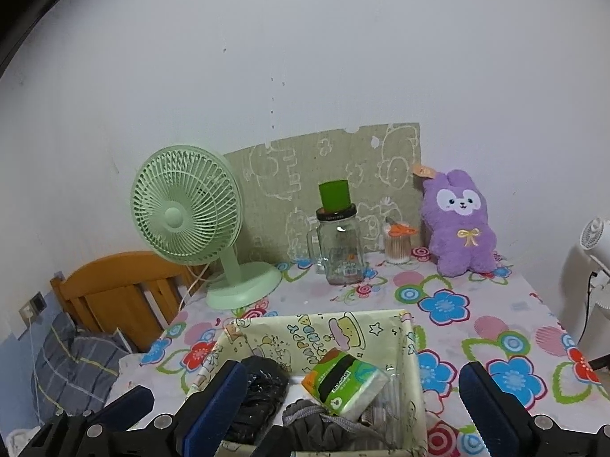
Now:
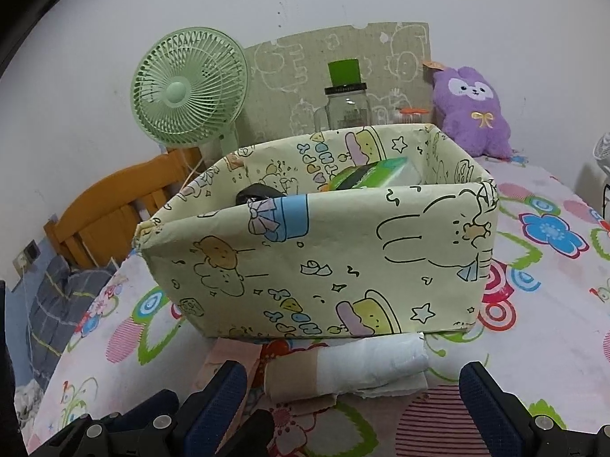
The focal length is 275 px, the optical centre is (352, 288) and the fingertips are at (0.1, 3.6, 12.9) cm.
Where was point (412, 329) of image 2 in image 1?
out of view
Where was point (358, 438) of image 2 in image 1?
out of view
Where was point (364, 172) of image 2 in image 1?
[341, 374]
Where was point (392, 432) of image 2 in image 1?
out of view
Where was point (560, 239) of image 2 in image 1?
[519, 389]
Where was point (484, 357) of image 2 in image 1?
out of view
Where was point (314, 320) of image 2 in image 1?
out of view
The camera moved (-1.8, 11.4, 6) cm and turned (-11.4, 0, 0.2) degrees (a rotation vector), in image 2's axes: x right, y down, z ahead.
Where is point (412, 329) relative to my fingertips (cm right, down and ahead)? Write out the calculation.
Same point in image 1: out of view, so can't triangulate
Estimated depth ≈ 16.1 cm
Right of the camera = (x − centre x) × depth / focal length = (412 − 352) × 16.1 / 275 = 3.5 cm
Down from the camera = (y − centre y) × depth / focal length = (329 − 288) × 16.1 / 275 = 2.4 cm
From the fingertips = (right, down, depth) − fingertips = (3.5, 2.4, 16.1) − (0.1, 3.6, 12.9) = (3.4, -1.2, 3.2) cm
Would closing now pinch that exact spot? no
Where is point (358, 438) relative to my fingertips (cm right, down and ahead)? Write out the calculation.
Same point in image 1: out of view, so can't triangulate
Estimated depth ≈ 12.7 cm
Right of the camera ≈ 0.3 cm
Down from the camera ≈ 7.8 cm
From the fingertips = (right, down, depth) − fingertips = (0.3, 7.8, 12.7) − (0.1, 3.6, 12.9) = (0.2, 4.2, -0.2) cm
Would closing now pinch that exact spot? no
